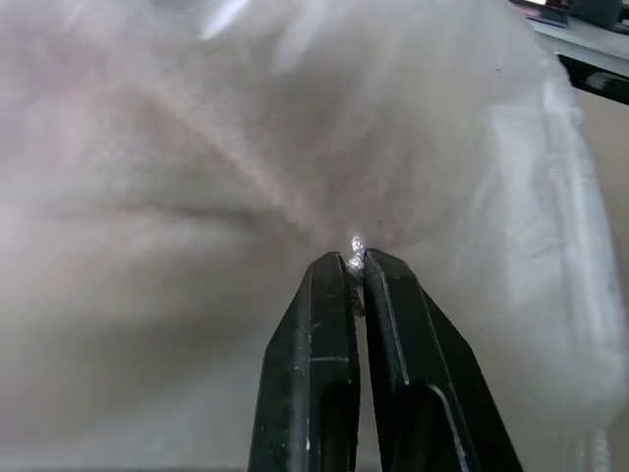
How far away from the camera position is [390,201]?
11.3 centimetres

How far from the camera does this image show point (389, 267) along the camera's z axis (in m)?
0.08

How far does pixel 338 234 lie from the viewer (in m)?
0.10

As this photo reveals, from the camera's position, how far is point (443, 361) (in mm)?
64

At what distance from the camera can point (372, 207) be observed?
0.358ft

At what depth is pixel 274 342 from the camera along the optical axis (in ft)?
0.23

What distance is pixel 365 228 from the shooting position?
10.6cm

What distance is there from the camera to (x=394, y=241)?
0.11 meters

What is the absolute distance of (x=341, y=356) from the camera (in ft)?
0.21
